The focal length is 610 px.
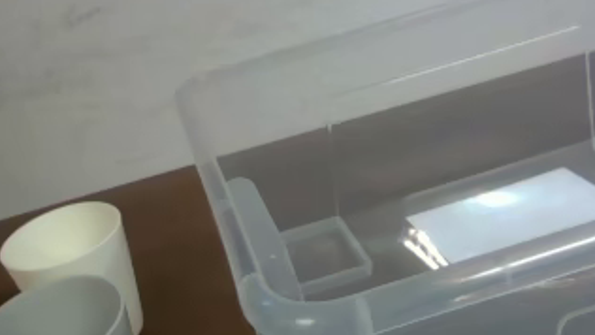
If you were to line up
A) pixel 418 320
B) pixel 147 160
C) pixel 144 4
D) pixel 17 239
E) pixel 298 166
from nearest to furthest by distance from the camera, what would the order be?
1. pixel 418 320
2. pixel 17 239
3. pixel 298 166
4. pixel 144 4
5. pixel 147 160

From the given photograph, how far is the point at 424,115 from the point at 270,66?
4.74 inches

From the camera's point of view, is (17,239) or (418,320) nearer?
(418,320)

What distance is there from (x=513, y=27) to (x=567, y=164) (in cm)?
11.5

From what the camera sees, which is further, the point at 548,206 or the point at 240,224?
the point at 548,206

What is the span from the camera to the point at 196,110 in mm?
376

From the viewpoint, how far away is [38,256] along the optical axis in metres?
0.371

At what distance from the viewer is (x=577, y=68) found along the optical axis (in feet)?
1.522

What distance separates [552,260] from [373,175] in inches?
10.84

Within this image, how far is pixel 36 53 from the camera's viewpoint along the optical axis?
1.804 ft

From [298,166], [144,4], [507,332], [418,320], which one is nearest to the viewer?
[418,320]

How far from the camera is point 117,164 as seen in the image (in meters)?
0.606

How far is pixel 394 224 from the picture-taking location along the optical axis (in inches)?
17.71

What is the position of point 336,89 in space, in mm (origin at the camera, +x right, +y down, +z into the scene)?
(24, -51, 420)

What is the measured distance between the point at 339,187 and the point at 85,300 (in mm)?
208

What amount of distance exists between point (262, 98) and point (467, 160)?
0.551 feet

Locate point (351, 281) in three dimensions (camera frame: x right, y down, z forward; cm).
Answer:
(3.4, 7.4, 40.0)

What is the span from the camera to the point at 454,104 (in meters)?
0.451

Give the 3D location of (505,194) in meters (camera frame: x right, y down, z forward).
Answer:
(0.147, 0.021, 0.459)

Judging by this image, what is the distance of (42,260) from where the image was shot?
0.371m

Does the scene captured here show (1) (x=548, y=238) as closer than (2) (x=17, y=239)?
Yes

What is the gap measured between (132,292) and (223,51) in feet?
0.958

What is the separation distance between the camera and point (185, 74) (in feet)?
1.938
